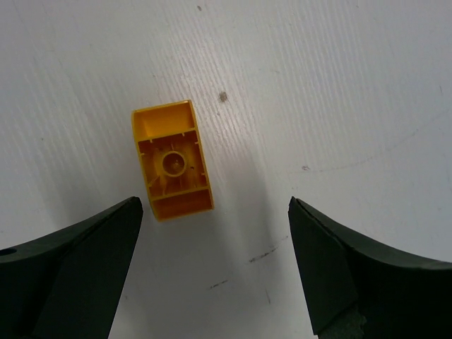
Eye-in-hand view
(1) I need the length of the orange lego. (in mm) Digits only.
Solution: 60
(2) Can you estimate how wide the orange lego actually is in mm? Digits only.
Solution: 31
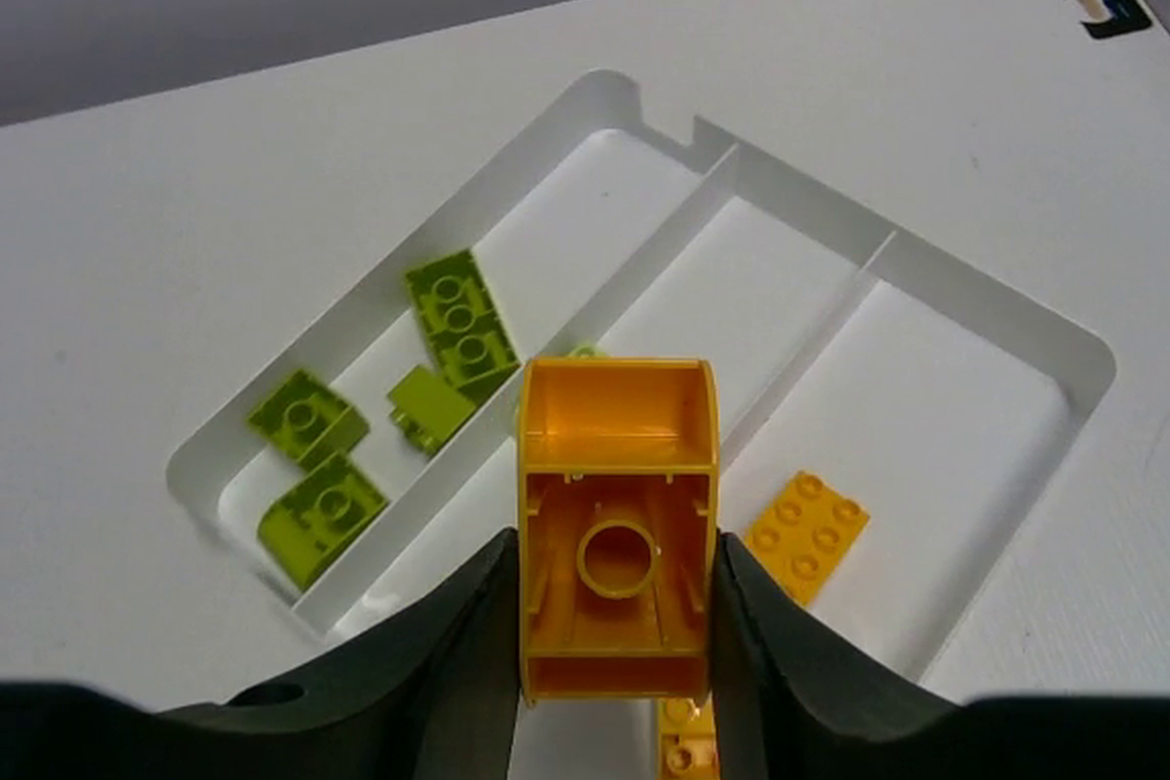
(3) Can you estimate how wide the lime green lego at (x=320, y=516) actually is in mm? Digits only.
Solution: 43
